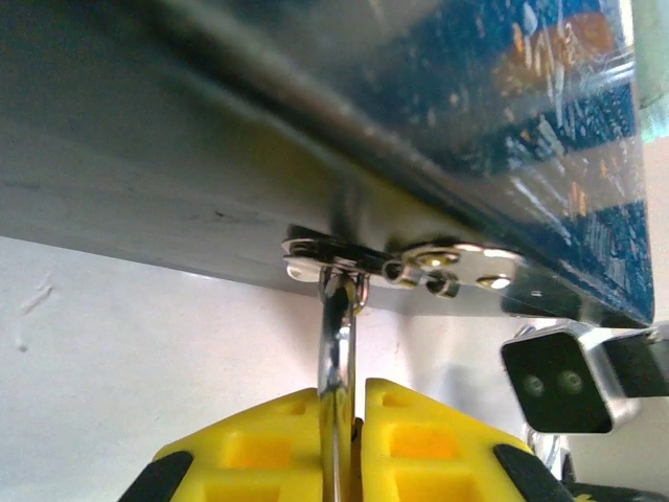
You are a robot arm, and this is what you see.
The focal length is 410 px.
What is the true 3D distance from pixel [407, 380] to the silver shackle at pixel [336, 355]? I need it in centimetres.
It comes to 12.4 centimeters.
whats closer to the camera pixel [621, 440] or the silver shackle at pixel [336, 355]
I'd say the silver shackle at pixel [336, 355].
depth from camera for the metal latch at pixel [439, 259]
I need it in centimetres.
The camera is 6.7 centimeters from the metal latch at pixel [439, 259].
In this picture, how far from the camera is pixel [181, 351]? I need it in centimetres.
About 10.6 centimeters from the camera.
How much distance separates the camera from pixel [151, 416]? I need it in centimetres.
Somewhere near 10.0 centimeters.
